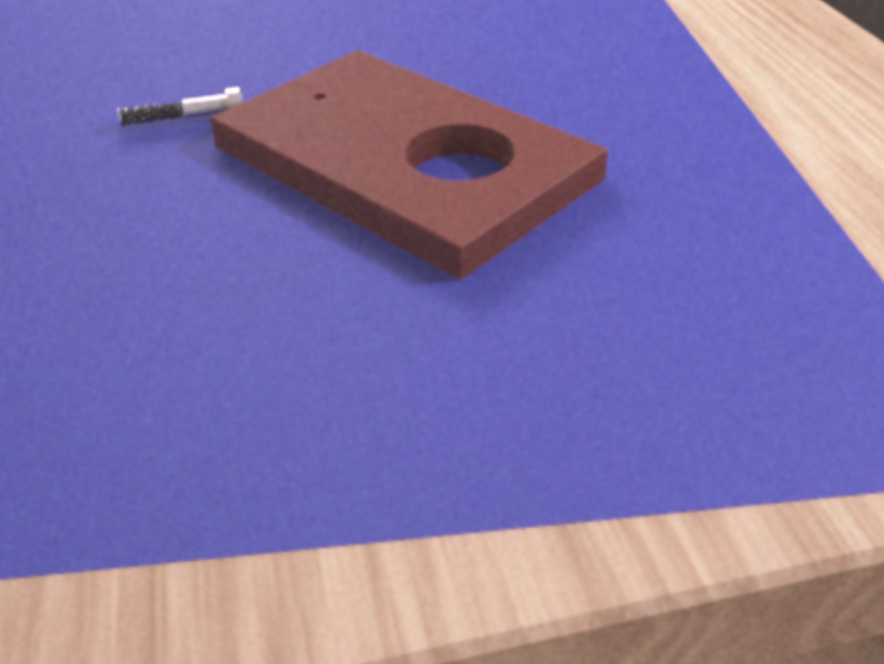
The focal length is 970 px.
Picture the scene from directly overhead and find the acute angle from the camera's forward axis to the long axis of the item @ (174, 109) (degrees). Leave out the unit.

78

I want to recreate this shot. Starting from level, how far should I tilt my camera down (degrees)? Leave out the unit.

41

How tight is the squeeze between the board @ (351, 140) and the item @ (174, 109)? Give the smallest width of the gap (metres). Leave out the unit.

0.006

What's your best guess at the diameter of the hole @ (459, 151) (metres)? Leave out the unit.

0.031

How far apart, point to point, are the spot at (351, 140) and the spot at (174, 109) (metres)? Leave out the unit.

0.067

